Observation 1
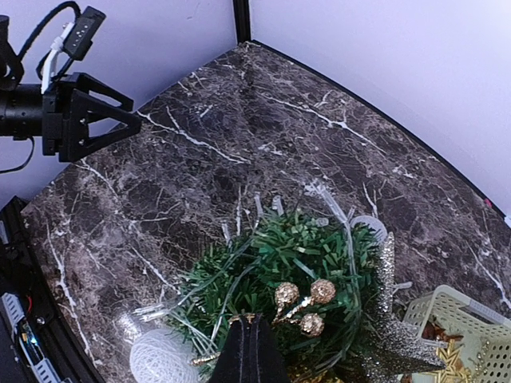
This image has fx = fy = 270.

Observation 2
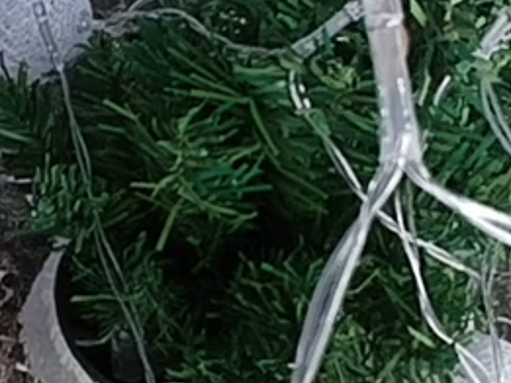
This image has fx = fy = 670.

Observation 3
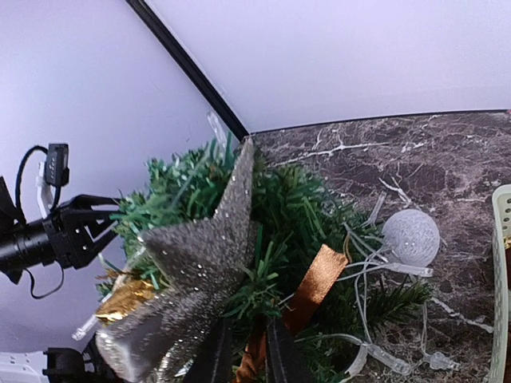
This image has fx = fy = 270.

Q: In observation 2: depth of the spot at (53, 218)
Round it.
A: 21cm
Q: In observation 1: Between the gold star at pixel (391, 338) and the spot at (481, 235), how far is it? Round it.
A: 47cm
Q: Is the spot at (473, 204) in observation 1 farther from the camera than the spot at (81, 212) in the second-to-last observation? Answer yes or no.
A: yes
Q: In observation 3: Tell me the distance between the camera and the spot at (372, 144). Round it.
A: 48cm
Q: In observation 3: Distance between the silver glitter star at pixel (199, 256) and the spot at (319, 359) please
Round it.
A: 9cm
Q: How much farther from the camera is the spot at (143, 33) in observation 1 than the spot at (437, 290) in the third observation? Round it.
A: 24cm
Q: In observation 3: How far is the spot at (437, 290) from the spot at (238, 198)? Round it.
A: 29cm
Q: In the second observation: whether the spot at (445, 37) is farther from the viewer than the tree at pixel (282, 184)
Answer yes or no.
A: no
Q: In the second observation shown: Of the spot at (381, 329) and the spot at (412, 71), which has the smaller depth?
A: the spot at (412, 71)
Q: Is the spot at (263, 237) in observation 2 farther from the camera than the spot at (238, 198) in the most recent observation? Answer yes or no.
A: yes
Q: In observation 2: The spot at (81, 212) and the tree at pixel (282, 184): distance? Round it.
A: 7cm
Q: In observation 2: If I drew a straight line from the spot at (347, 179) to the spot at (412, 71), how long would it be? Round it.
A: 3cm
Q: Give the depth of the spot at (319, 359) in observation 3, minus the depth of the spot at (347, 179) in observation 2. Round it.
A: -6cm
